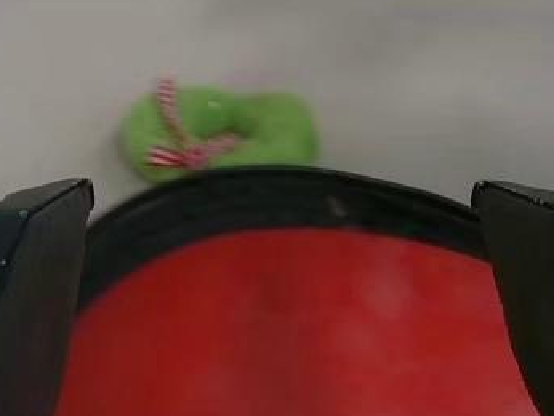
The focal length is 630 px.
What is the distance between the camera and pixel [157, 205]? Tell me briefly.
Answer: Pixel [157, 205] sits about 197 millimetres away.
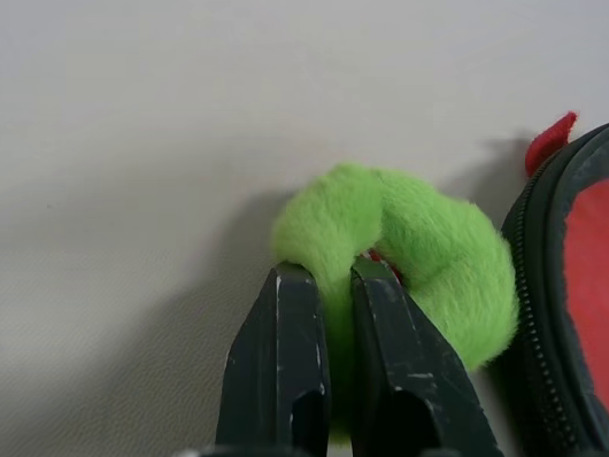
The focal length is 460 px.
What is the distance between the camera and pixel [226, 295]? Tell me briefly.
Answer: Pixel [226, 295] sits about 105 millimetres away.
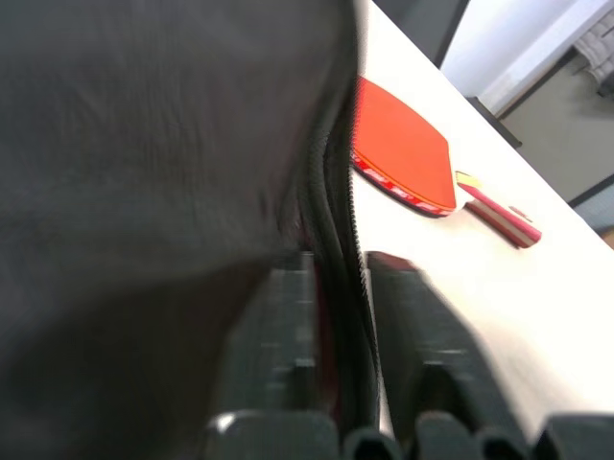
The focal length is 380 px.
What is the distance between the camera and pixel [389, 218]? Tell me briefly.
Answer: Pixel [389, 218] sits about 278 millimetres away.
